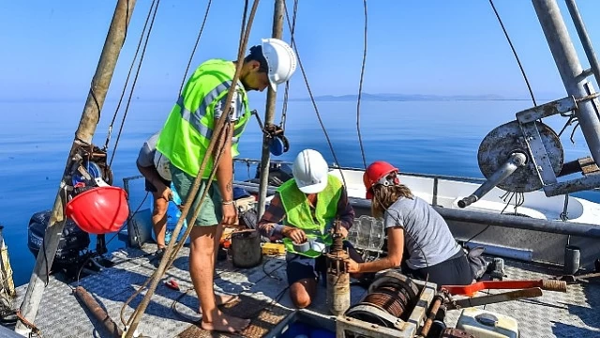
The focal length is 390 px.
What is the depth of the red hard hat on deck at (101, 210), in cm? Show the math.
Opposite edges: (65, 210), (129, 210)
Real size ≈ 29.5 cm
Size in the image = 129 - 65 = 64 px
Distance from the camera = focal length × real size / size in the image = 390 × 29.5 / 64 = 179.8 cm
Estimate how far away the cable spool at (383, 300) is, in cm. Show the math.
Opposite edges: (404, 275), (371, 323)
Real size ≈ 28.2 cm
Size in the image = √((404 - 371)² + (323 - 275)²) = 58 px
Distance from the camera = focal length × real size / size in the image = 390 × 28.2 / 58 = 189.6 cm
